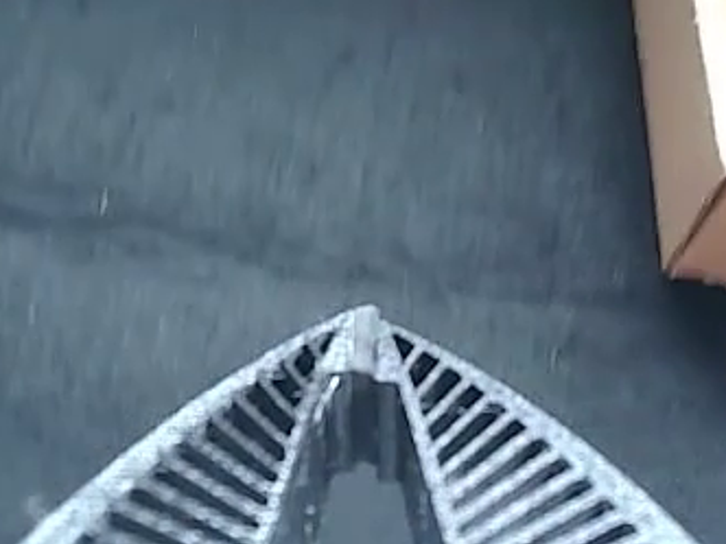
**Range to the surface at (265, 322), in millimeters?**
about 203 mm

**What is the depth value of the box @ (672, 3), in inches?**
about 9.1 in

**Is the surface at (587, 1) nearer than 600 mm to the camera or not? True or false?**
true

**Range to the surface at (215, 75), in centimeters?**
about 23.4 cm

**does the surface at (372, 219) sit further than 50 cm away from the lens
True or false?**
false

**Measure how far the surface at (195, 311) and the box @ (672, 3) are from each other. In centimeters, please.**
about 13.3 cm

